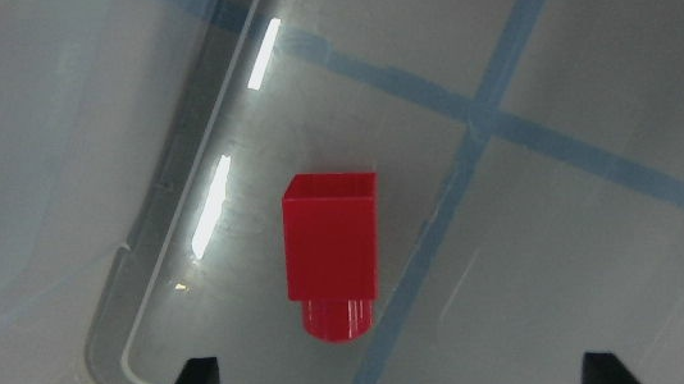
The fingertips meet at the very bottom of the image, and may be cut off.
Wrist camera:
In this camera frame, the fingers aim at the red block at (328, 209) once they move up.
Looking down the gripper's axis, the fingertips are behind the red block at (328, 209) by 3.6 centimetres.
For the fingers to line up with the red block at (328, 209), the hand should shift 2.0 centimetres left.
